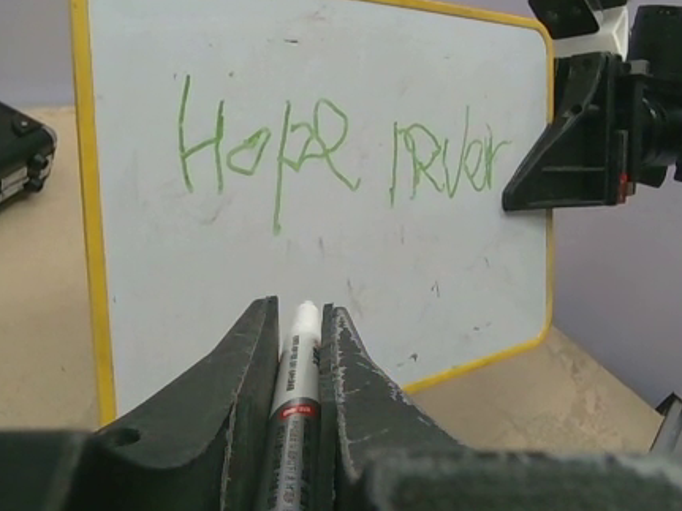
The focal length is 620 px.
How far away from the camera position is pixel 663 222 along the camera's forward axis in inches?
29.17

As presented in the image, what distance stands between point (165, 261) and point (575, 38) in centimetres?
33.2

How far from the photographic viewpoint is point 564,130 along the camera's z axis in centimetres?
39.0

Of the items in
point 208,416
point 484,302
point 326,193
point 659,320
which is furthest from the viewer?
point 659,320

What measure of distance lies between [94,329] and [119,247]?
0.033 metres

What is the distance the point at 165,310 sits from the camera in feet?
0.828

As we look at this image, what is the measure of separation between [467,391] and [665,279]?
32.0 centimetres

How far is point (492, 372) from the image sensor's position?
66.2cm

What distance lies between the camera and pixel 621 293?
78.8cm

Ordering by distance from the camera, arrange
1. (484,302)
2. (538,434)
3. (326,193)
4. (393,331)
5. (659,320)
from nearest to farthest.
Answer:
(326,193) → (393,331) → (484,302) → (538,434) → (659,320)

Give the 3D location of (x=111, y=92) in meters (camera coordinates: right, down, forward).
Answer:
(-0.087, -0.062, 0.230)

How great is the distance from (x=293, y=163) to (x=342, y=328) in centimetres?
16.9

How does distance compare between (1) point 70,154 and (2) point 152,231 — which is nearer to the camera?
(2) point 152,231

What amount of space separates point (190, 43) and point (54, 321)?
0.299 m

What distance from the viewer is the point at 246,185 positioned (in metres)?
0.269

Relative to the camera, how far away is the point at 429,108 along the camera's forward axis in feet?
1.096

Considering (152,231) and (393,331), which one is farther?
(393,331)

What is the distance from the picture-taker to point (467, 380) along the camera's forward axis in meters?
0.632

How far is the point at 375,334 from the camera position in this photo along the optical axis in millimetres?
325

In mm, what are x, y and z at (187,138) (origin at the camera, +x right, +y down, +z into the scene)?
(-63, -48, 250)

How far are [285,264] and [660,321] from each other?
2.106 feet

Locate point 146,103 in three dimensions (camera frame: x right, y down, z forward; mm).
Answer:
(-77, -60, 238)
